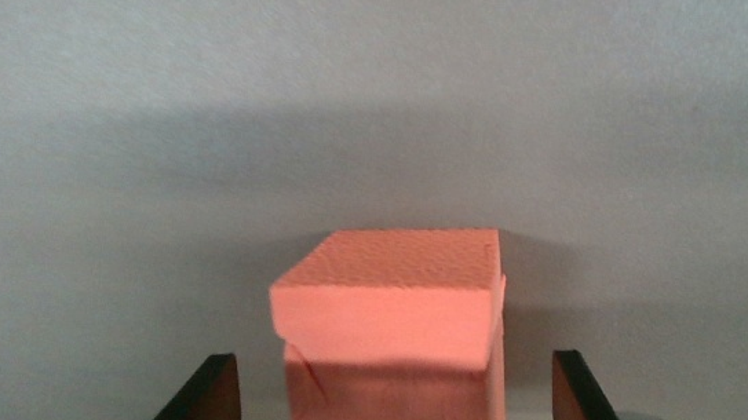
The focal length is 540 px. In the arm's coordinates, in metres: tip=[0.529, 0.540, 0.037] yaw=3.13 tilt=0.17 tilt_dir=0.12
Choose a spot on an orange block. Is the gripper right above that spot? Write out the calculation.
Orange block: at (390, 379)
Where the gripper would land: (396, 361)
Error right in the picture ~ 0.005 m
Error up in the picture ~ 0.010 m, after correcting for the viewing angle (in raw pixels, the point is below the landing spot)
Picture right, in the arm's axes = (cos(yaw), sin(yaw)) = (cos(3.13), sin(3.13)) = (-1.000, 0.012)
Picture up, in the arm's axes = (-sin(yaw), cos(yaw)) = (-0.012, -1.000)
Move = error right * picture right + error up * picture up = 0.005 * (-1.000, 0.012) + 0.010 * (-0.012, -1.000) = (-0.005, -0.010) m
Goal = tip + move = (0.529, 0.540) + (-0.005, -0.010) = (0.524, 0.530) m
Distance to move = sqrt((-0.005)**2 + (-0.010)**2) = 0.011 m
Lined up (within 0.02 m)? 0.011 < 0.02, so yes
